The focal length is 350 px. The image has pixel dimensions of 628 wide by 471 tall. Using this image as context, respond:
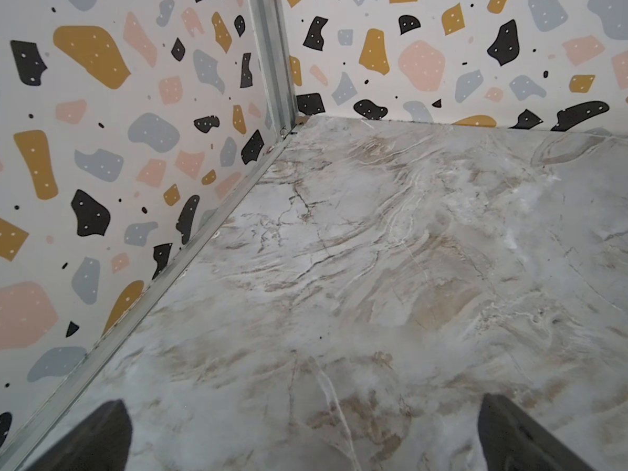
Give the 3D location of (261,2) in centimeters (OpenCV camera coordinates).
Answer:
(-6.9, -28.4, 44.8)

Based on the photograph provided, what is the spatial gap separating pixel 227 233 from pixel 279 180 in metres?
0.091

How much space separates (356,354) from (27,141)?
0.920ft

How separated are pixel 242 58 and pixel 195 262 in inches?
10.89

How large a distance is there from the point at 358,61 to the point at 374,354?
37.9cm

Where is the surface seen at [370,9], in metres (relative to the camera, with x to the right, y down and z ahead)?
(0.070, -0.262, 0.429)

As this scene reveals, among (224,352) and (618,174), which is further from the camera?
(618,174)

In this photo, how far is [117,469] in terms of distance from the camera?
0.302 ft

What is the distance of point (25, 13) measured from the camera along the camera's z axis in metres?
0.240

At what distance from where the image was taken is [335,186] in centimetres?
38.0

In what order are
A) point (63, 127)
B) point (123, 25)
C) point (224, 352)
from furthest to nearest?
point (123, 25) > point (63, 127) > point (224, 352)

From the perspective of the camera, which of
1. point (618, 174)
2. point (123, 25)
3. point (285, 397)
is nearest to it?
point (285, 397)

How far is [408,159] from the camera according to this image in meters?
0.399

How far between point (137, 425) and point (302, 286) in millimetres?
141

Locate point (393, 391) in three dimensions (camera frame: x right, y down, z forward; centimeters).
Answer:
(4.9, 8.9, 22.0)

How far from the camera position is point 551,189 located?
331mm

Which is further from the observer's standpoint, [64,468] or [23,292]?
[23,292]

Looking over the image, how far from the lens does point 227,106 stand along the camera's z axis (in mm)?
446

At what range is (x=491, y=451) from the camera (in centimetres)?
9.0

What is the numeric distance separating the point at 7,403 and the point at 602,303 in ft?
1.450

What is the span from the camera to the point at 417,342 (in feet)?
0.791

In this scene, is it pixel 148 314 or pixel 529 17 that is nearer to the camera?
pixel 148 314

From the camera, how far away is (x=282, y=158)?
0.436 metres
